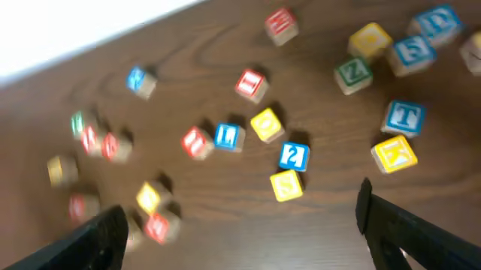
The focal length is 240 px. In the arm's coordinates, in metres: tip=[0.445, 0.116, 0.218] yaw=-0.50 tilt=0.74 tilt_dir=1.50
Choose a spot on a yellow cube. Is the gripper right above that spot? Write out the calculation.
Yellow cube: at (265, 124)
Where the gripper would land: (303, 201)
Offset right in the image: about -0.037 m
Offset up in the image: about 0.093 m
Image right, in the arm's axes = (cos(yaw), sin(yaw)) = (cos(-0.50), sin(-0.50)) = (0.878, -0.479)
Image up, in the arm's axes = (-sin(yaw), cos(yaw)) = (0.479, 0.878)
Move = offset right * image right + offset up * image up = -0.037 * (0.878, -0.479) + 0.093 * (0.479, 0.878) = (0.012, 0.099) m
Target = tip + move = (0.445, 0.116) + (0.012, 0.099) = (0.457, 0.215) m
Length of the move = sqrt(0.012^2 + 0.099^2) = 0.100 m
Lined up (within 0.02 m)? 0.100 >= 0.02, so no
